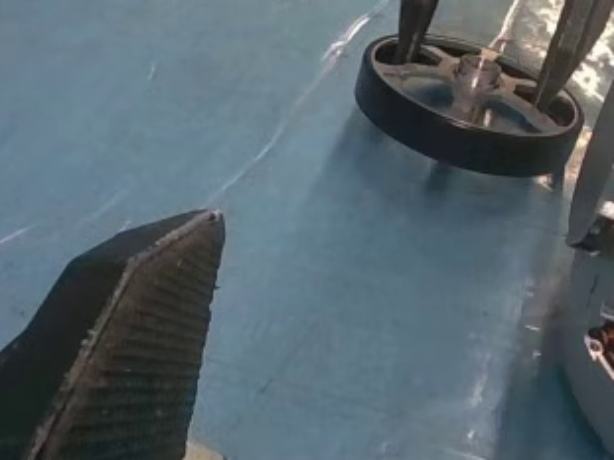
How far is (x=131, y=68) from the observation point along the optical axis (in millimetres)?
329

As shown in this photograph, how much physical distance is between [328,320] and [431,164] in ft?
0.253

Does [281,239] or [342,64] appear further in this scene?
[342,64]

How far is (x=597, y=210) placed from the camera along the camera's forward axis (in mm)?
170

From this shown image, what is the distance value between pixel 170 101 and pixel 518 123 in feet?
0.449

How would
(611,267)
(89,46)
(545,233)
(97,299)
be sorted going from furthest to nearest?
(89,46), (545,233), (611,267), (97,299)

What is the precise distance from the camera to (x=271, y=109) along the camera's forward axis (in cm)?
30.7

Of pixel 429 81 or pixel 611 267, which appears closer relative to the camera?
pixel 611 267

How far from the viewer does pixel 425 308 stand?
24.0 centimetres

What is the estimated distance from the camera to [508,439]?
209 millimetres

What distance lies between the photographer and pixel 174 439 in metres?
0.093

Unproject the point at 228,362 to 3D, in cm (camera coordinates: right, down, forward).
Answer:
(-2.2, 3.8, 23.1)

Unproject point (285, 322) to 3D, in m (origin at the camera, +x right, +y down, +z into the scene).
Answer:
(-0.006, 0.028, 0.239)

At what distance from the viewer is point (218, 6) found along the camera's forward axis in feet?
1.175

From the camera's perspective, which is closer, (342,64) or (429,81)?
(429,81)

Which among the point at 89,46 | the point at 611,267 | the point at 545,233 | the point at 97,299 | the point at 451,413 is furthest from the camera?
the point at 89,46

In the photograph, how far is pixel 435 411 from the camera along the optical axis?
21.7cm

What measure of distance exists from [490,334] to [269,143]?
0.113 meters

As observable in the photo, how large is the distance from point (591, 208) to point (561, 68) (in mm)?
102

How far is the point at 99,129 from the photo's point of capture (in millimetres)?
303

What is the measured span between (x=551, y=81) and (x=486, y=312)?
87 millimetres

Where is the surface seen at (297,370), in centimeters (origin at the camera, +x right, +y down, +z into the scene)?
(-0.2, 4.0, 22.8)

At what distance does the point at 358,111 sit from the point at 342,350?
0.109 metres
